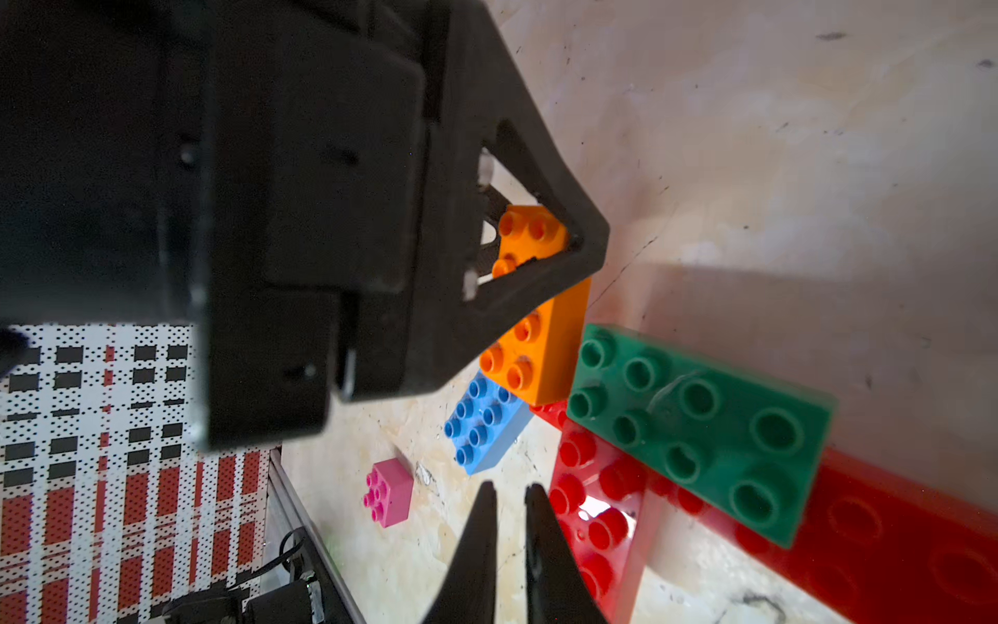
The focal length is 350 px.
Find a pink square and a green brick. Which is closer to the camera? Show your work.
Pink square: pixel (391, 499), depth ≈ 25.5 cm
Green brick: pixel (702, 432), depth ≈ 8.8 cm
Comparison: 8.8 < 25.5
Closer: green brick
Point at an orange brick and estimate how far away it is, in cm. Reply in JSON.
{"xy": [545, 346], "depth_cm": 12.2}
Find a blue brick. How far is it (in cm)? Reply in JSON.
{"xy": [486, 427], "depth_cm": 18.0}
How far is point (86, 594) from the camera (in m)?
0.485
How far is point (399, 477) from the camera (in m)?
0.265
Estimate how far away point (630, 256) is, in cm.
14.8
